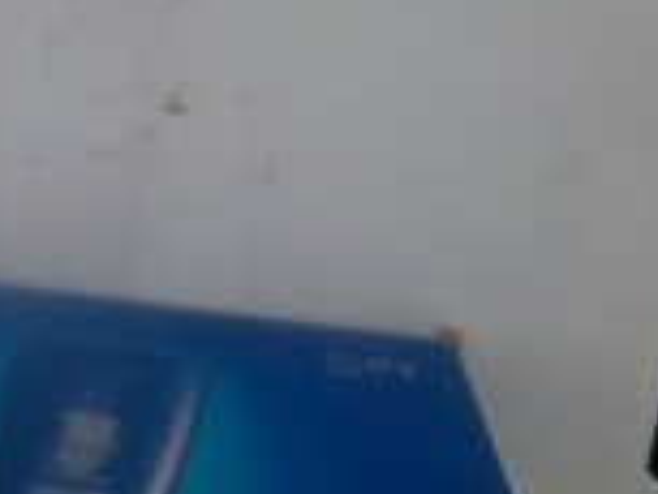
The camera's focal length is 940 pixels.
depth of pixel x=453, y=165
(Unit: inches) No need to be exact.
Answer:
14in
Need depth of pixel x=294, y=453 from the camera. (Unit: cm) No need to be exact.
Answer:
28cm
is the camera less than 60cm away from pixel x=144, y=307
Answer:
yes
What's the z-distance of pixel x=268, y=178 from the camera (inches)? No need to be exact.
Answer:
14in
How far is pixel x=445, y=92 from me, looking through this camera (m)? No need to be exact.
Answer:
0.34m
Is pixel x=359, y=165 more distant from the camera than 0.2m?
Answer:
yes
